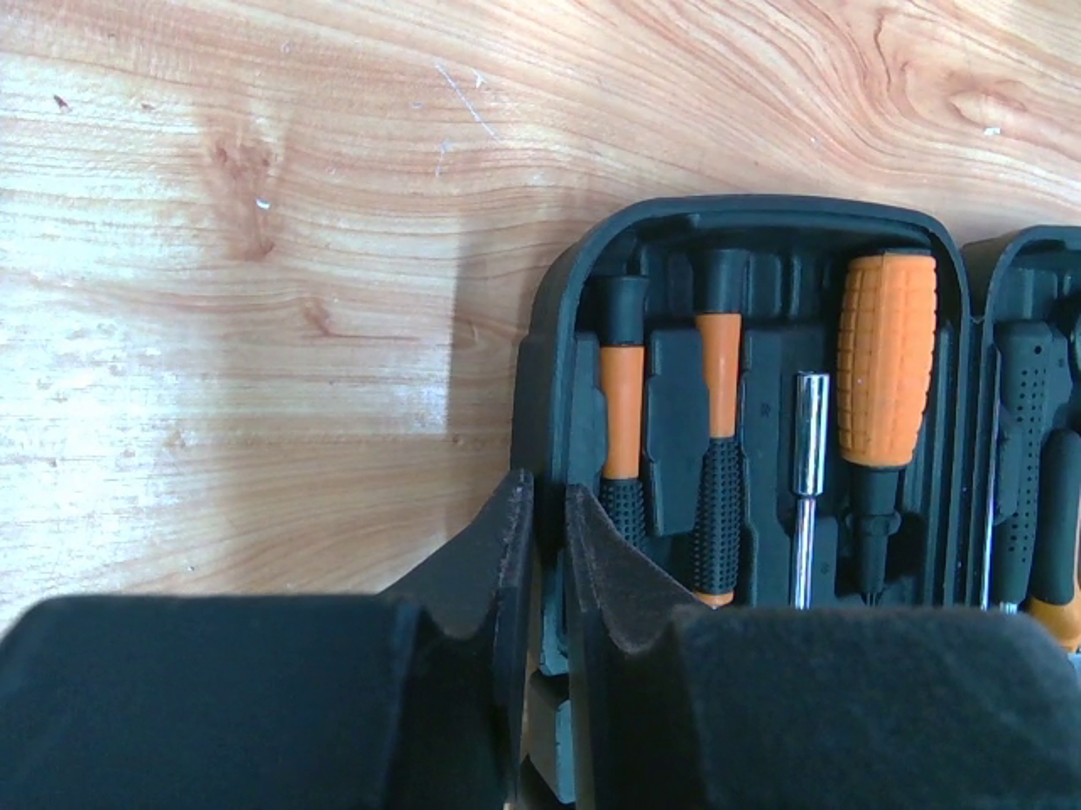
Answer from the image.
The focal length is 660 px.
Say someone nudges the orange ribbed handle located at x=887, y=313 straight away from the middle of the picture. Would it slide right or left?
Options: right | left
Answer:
right
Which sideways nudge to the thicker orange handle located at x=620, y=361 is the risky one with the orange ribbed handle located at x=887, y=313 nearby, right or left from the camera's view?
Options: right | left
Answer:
right
